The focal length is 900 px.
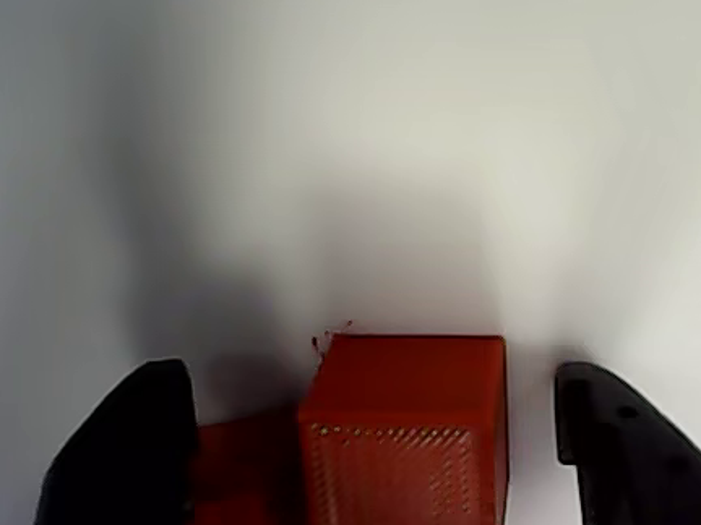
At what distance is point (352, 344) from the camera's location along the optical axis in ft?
0.382

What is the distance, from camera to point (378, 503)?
0.097 m

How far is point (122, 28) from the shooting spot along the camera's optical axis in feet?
0.368

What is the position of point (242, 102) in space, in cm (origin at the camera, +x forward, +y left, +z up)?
(11.2, 1.4, 2.0)

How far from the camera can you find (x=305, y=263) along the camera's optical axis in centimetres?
11.8

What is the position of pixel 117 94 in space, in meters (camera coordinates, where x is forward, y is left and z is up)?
(0.115, 0.032, 0.022)

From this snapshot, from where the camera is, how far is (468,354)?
0.112m

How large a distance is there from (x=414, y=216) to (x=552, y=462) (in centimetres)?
4.0

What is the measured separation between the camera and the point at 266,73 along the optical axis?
0.111 meters

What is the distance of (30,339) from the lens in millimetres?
130

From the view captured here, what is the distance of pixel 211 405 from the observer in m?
0.127

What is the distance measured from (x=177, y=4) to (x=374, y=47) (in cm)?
2.7

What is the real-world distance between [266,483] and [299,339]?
0.021 metres

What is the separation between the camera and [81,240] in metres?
0.123

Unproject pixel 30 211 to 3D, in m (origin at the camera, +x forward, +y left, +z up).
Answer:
(0.123, 0.048, 0.007)

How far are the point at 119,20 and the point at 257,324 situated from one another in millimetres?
46

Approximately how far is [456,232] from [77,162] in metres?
0.054
